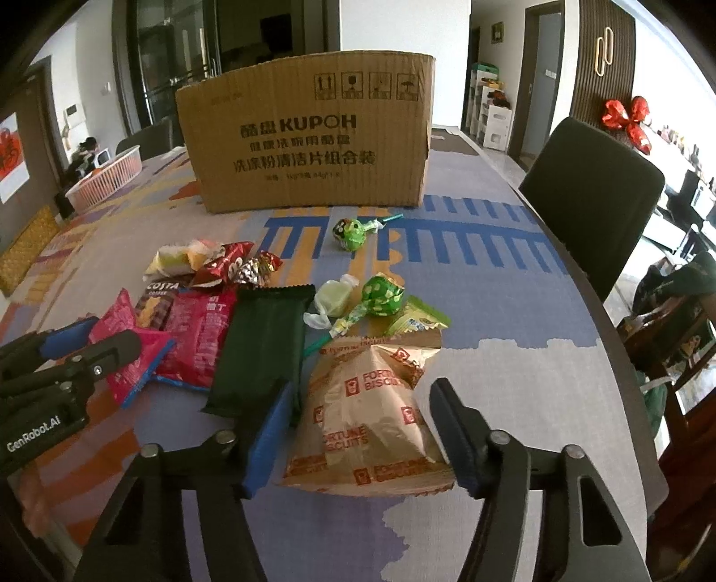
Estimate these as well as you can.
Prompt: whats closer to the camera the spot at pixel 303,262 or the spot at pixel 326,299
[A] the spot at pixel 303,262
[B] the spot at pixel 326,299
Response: B

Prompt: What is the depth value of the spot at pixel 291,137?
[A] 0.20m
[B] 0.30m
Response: A

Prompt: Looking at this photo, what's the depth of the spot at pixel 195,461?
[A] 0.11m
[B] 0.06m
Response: B

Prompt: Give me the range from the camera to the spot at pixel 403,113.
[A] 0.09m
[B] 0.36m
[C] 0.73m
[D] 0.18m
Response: D

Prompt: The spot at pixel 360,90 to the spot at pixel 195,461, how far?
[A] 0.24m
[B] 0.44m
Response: A

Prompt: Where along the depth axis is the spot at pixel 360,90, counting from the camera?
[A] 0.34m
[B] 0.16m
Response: B

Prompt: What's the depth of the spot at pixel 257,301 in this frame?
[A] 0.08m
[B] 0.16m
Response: B

